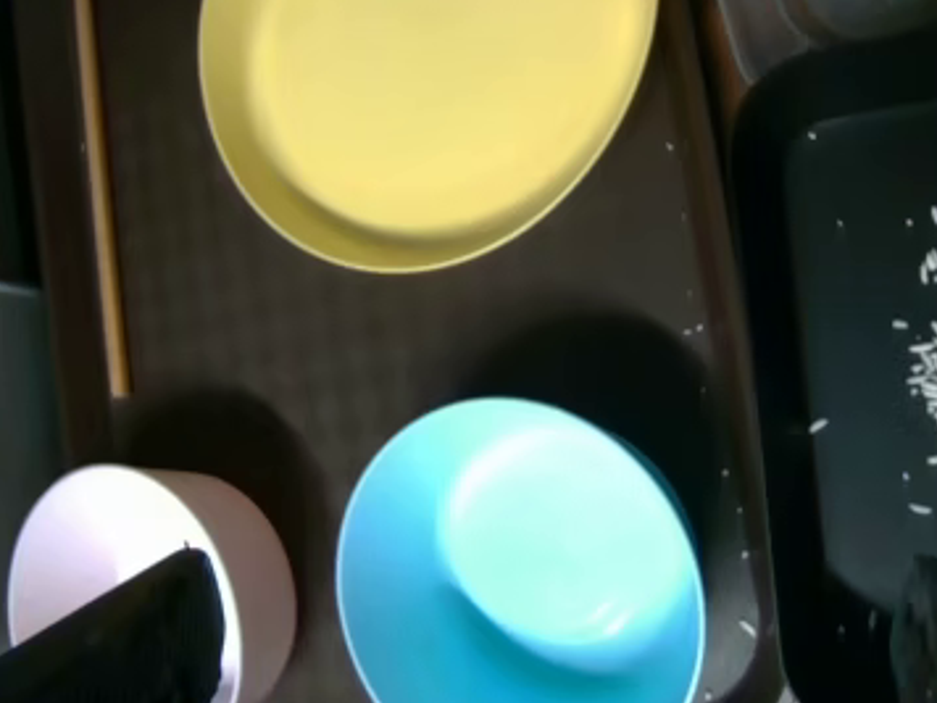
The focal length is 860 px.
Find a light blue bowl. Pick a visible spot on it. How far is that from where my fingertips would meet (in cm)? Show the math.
Where the fingertips would meet: pixel (545, 628), depth ≈ 9.5 cm
Light blue bowl: pixel (517, 556), depth ≈ 29.6 cm
Forward = object depth − fingertip depth = 29.6 − 9.5 = 20.1 cm
Right of the fingertips ≈ -1.0 cm
Down from the fingertips ≈ 4.9 cm
Straight-line distance = √(forward² + right² + down²) = √(20.1² + (-1.0)² + 4.9²) = 20.7 cm
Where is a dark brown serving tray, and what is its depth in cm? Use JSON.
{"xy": [296, 354], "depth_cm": 34.0}
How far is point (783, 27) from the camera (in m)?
0.263
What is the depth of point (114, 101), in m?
0.378
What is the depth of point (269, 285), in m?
0.345
